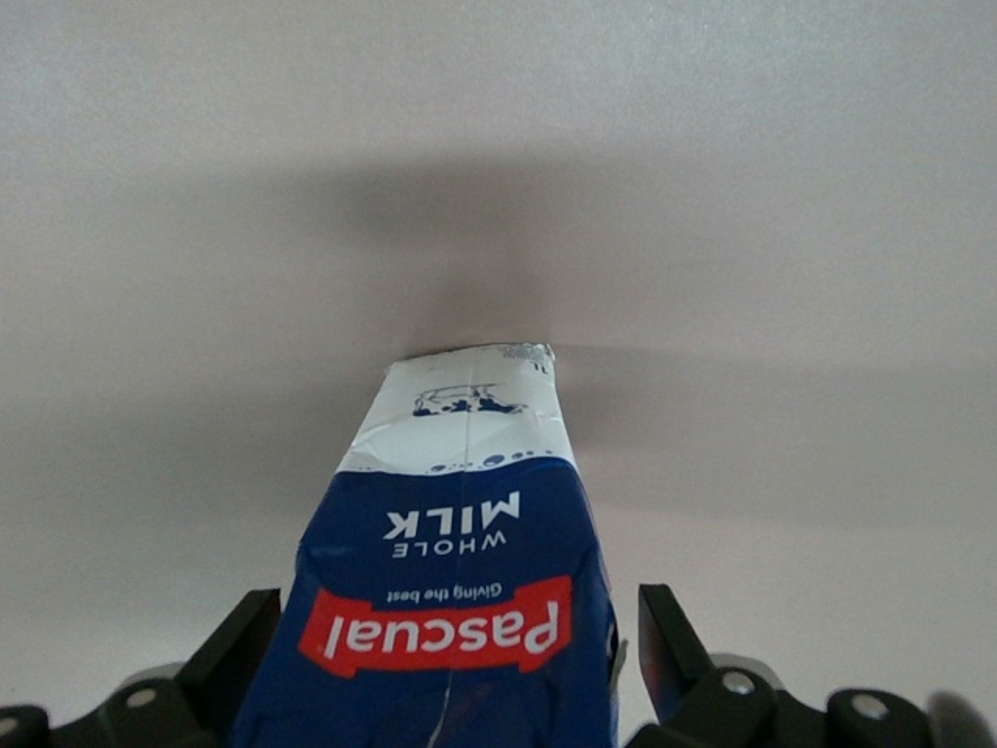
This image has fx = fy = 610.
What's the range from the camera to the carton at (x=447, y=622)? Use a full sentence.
Seen from the camera, the carton lies at a depth of 12.4 cm.

